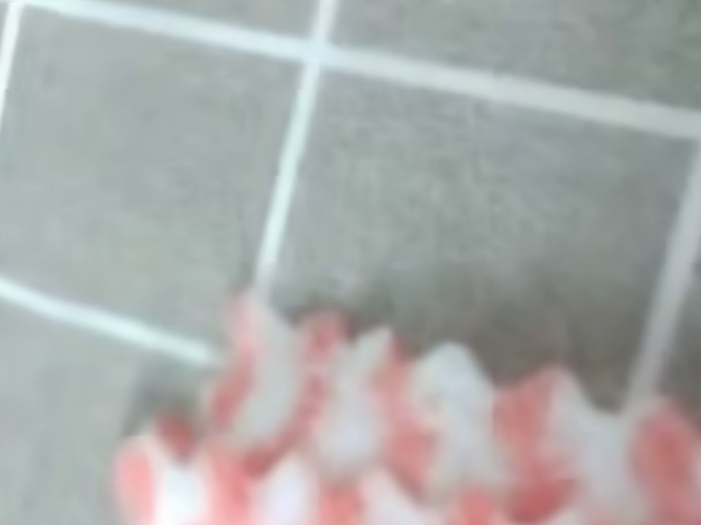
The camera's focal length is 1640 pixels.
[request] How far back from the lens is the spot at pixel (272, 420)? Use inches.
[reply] 7.6 inches.
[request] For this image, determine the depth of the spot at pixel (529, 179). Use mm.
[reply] 179 millimeters.
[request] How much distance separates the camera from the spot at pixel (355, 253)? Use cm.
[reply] 18.9 centimeters.
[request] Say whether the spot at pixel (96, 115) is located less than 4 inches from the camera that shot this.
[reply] No.
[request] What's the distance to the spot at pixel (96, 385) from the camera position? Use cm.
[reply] 20.5 centimeters.
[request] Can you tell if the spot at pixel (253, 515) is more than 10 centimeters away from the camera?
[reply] Yes.
